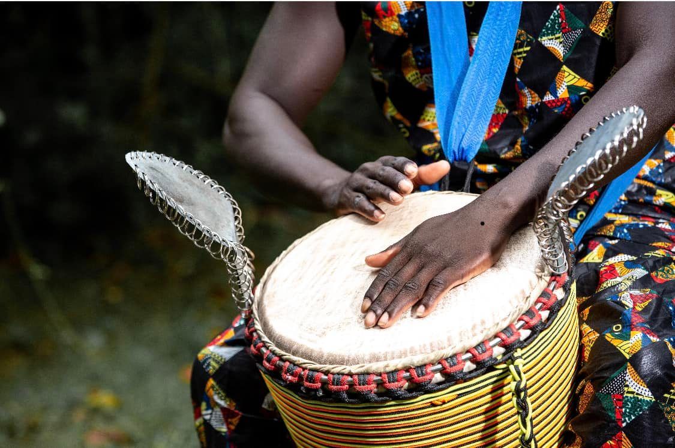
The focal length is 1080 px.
the drum head at (342, 281) length (centimetres): 32
